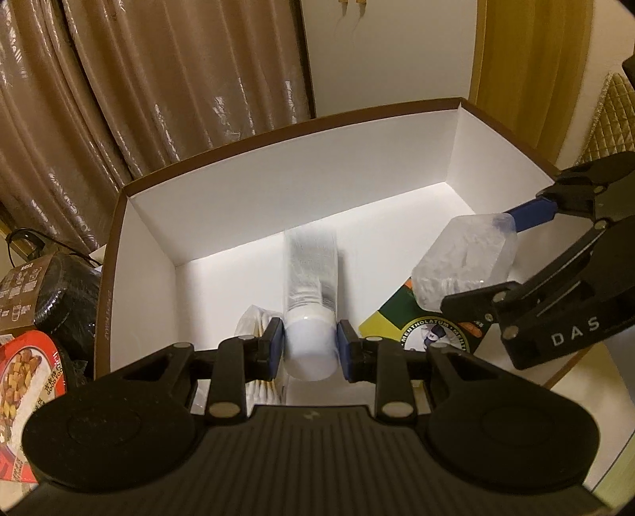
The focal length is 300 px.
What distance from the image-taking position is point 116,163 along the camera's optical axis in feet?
3.100

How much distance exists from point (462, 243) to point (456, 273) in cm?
3.0

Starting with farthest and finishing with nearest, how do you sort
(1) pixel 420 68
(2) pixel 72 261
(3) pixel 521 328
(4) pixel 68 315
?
(1) pixel 420 68 > (2) pixel 72 261 > (4) pixel 68 315 > (3) pixel 521 328

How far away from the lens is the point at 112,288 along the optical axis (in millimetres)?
158

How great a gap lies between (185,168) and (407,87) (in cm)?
53.3

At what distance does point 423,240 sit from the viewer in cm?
28.8

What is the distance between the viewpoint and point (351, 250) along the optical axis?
290 millimetres

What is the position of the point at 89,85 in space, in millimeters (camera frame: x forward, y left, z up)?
(703, 791, 600)

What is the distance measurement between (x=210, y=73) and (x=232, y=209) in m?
0.950

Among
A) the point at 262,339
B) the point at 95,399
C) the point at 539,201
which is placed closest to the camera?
the point at 95,399

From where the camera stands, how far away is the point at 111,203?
109.2cm

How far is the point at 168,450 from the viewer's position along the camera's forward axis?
4.4 cm

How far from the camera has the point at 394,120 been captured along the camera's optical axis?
24.8 centimetres

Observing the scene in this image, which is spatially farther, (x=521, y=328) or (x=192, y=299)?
(x=192, y=299)

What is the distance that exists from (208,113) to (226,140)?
152mm

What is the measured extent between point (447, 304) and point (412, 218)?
0.173 metres

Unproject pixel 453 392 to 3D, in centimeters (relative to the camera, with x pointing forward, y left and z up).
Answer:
(6.2, -3.5, -3.5)

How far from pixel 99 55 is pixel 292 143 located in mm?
1028

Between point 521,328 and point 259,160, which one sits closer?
point 521,328

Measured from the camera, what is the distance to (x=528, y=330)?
3.34 inches

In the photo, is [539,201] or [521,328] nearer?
[521,328]

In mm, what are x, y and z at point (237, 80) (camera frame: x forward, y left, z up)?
(959, 279, 655)

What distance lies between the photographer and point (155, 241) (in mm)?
259
